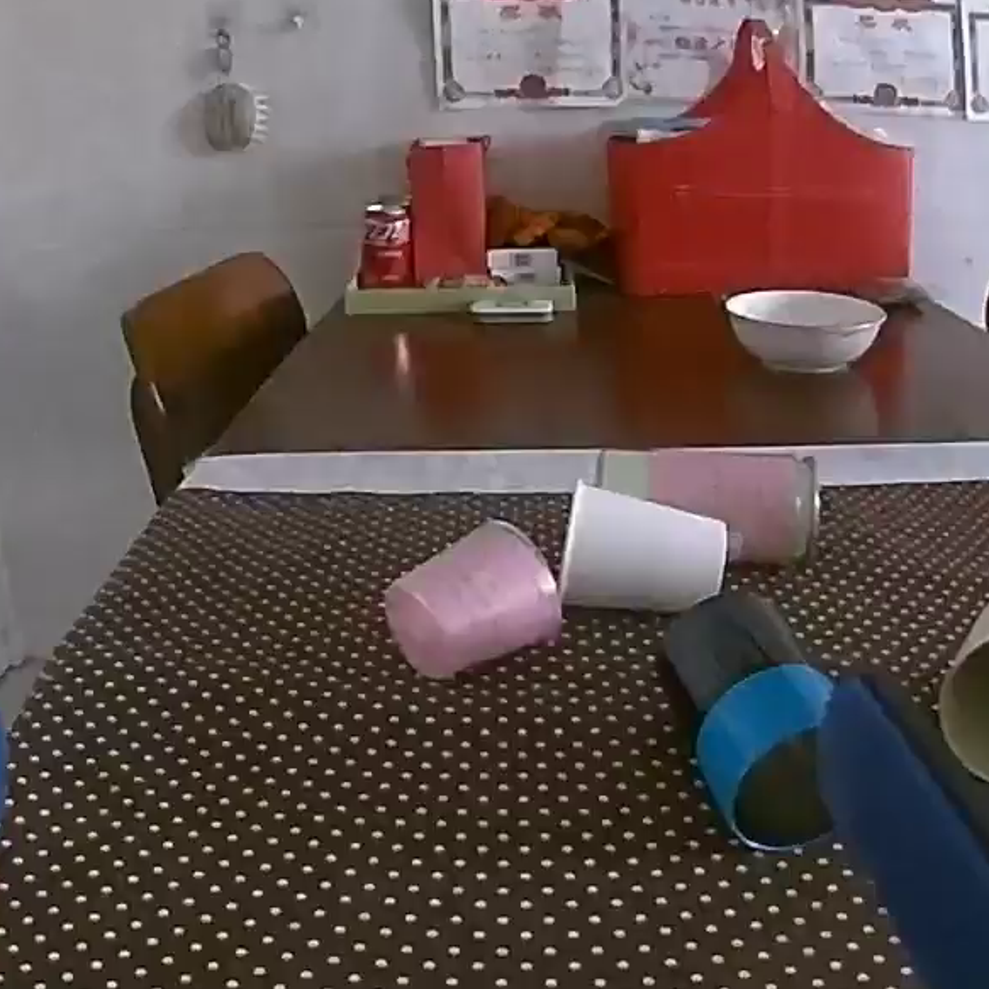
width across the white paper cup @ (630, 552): 6.0 centimetres
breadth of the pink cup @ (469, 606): 8.6 centimetres
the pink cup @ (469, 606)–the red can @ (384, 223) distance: 96.9 centimetres
